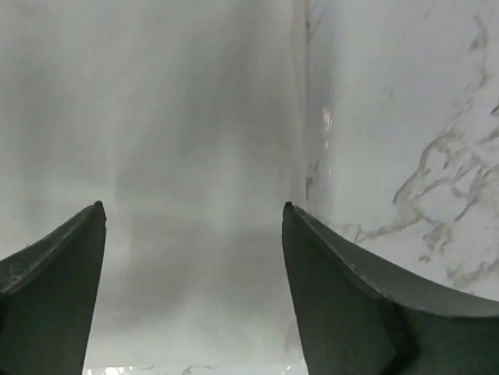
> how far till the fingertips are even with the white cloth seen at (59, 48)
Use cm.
about 5.6cm
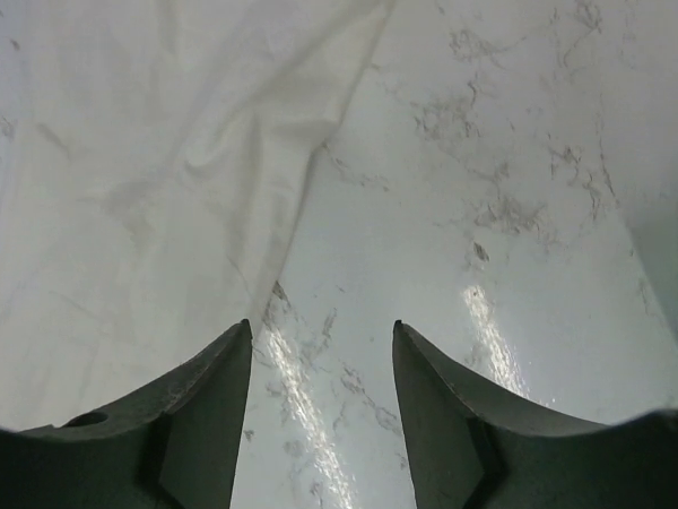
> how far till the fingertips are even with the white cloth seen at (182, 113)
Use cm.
about 18.7cm
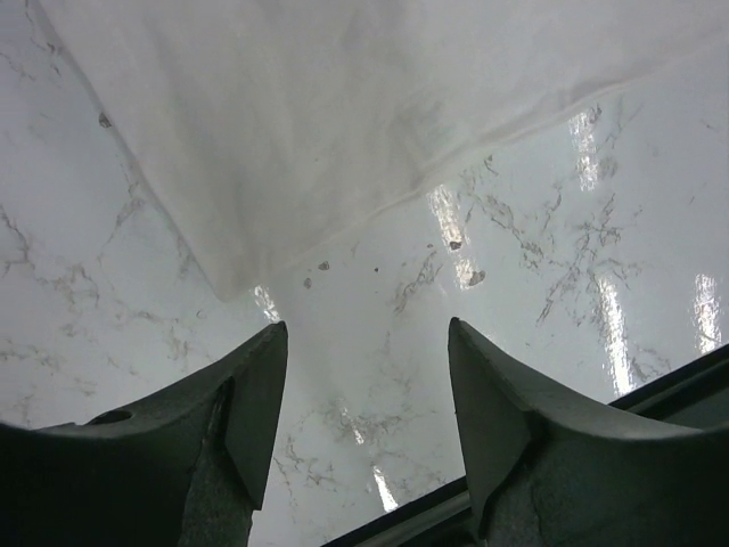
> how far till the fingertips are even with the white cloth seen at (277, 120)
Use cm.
about 9.6cm
